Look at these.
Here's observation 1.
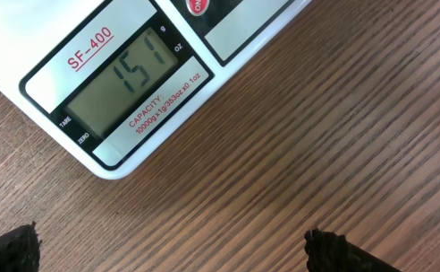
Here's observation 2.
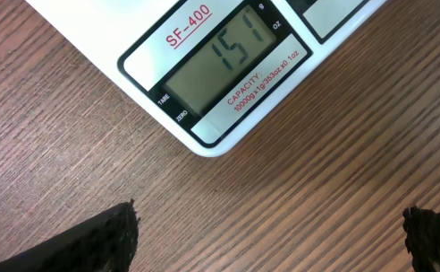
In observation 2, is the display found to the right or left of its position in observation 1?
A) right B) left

A) right

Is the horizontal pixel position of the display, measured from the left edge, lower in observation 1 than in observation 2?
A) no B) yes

B) yes

